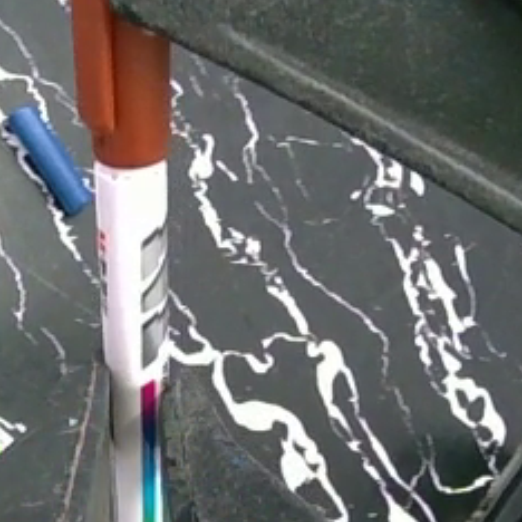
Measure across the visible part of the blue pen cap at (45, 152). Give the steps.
Real size ≈ 4.0 cm
Opposite edges: (18, 111), (81, 205)
Apparent size = √((81 - 18)² + (205 - 111)²) = 113 px
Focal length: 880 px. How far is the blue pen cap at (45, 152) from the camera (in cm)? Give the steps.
Depth = focal length · real size / apparent size = 880 · 4.0 / 113 = 31.2 cm
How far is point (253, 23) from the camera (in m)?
0.10
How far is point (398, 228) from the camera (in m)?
0.42
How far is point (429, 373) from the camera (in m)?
0.40
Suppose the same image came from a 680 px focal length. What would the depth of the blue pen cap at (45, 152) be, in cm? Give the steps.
Depth = focal length · real size / apparent size = 680 · 4.0 / 113 = 24.1 cm
